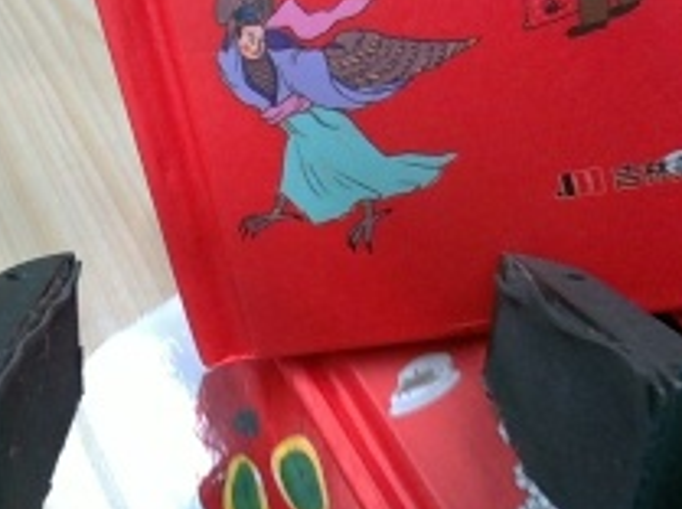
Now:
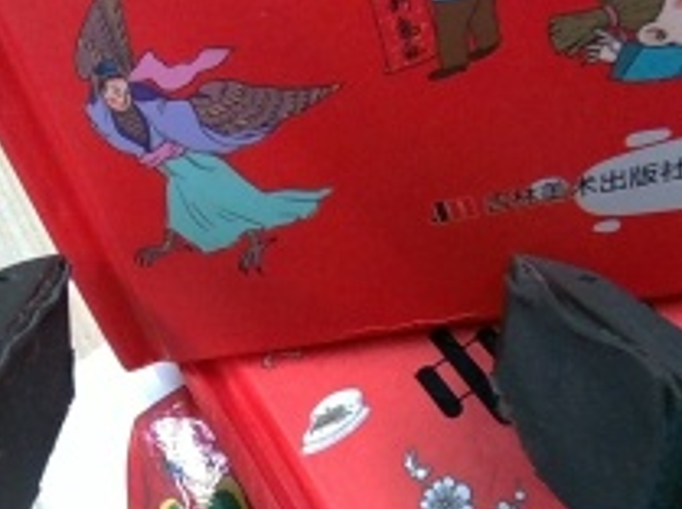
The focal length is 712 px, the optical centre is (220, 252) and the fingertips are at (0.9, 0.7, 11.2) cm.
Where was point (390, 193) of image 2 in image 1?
[516, 161]
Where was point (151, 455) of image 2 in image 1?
[225, 405]
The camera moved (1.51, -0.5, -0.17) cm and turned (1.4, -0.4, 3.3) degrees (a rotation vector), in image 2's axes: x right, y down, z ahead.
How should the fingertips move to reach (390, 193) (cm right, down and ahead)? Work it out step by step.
Match in image 1: (516, 161)
Lens distortion: small
With the camera's turn undone = (516, 161) rotated by (-1.4, 0.4, -3.3) degrees = (516, 161)
Shift in x = 516 − 390 = 126 px
Pixels from centre = 516 − 220 = 296 px
Depth = (focal length × move right − pixels from centre × move ahead) ÷ shift = (712 × 1.51 − 296 × (-0.17)) ÷ 126 = (1075.12 − (-50.32)) ÷ 126 = 1125.44 ÷ 126 = 8.9 cm
Right of the camera = (x − centre x) × depth ÷ focal length = (390 − 220) × 8.9 ÷ 712 = 2.1 cm
Down from the camera = (y − centre y) × depth ÷ focal length = (193 − 252) × 8.9 ÷ 712 = -0.7 cm
From the fingertips = (right, down, depth) − fingertips = (2.1, -0.7, 8.9) − (0.9, 0.7, 11.2) = (1.2, -1.4, -2.3) cm
Would the fingertips close on that exact spot? no
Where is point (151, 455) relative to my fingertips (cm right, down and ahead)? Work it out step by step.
Match in image 1: (225, 405)
Lens distortion: small
With the camera's turn undone = (225, 405) rotated by (-1.4, 0.4, -3.3) degrees = (239, 423)
Shift in x = 239 − 151 = 88 px
Pixels from centre = 239 − 220 = 19 px
Depth = (focal length × move right − pixels from centre × move ahead) ÷ shift = (712 × 1.51 − 19 × (-0.17)) ÷ 88 = (1075.12 − (-3.23)) ÷ 88 = 1078.35 ÷ 88 = 12.3 cm
Right of the camera = (x − centre x) × depth ÷ focal length = (151 − 220) × 12.3 ÷ 712 = -1.2 cm
Down from the camera = (y − centre y) × depth ÷ focal length = (455 − 252) × 12.3 ÷ 712 = 3.5 cm
From the fingertips = (right, down, depth) − fingertips = (-1.2, 3.5, 12.3) − (0.9, 0.7, 11.2) = (-2.1, 2.8, 1.1) cm
Would the fingertips close on that exact spot? no
